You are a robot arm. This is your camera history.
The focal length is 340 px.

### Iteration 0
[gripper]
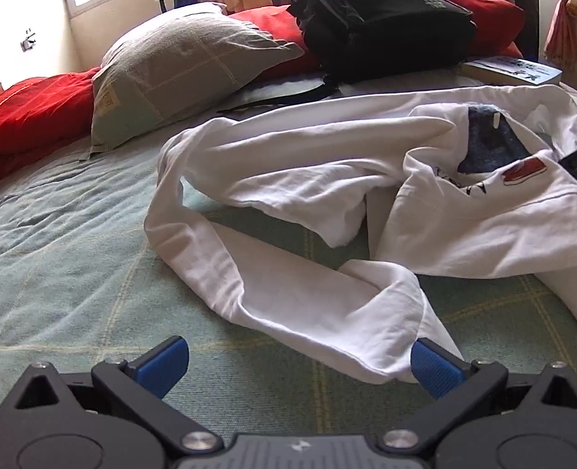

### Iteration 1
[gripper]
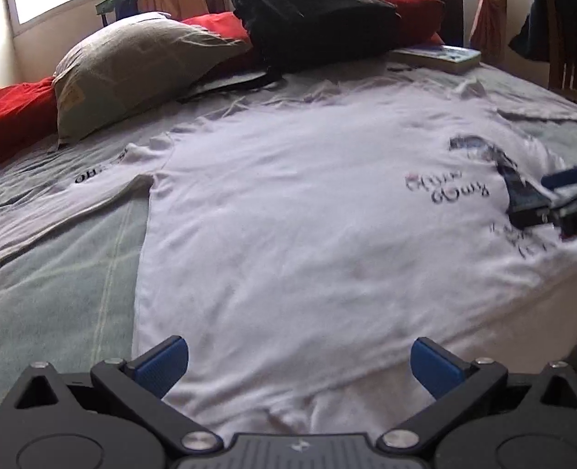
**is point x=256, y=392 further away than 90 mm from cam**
yes

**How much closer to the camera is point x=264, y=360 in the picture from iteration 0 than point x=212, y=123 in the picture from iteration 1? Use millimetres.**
156 mm

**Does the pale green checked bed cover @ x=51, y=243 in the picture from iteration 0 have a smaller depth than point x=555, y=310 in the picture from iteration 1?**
no

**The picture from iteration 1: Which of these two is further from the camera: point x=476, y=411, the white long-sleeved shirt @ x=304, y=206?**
the white long-sleeved shirt @ x=304, y=206

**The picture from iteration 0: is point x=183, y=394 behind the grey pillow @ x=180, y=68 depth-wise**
no

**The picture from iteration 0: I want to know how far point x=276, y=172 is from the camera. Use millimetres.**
about 281 mm

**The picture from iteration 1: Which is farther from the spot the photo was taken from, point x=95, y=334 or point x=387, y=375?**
point x=95, y=334

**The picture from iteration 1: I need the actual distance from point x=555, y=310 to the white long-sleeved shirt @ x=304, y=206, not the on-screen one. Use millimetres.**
about 173 mm

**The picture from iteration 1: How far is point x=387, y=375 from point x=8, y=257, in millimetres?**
about 321 mm

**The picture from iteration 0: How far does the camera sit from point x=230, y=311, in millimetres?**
about 210 mm

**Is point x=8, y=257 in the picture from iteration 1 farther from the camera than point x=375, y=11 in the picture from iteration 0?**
no

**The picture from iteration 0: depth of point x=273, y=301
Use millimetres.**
about 223 mm

